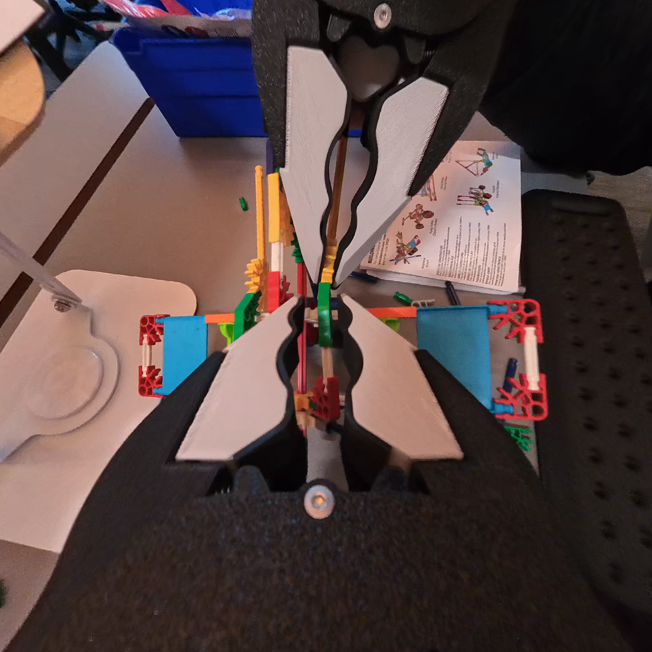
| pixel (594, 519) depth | 0.177 metres |
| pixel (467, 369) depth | 0.154 metres |
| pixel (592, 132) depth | 0.247 metres |
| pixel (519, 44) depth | 0.193 metres |
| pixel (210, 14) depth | 0.396 metres |
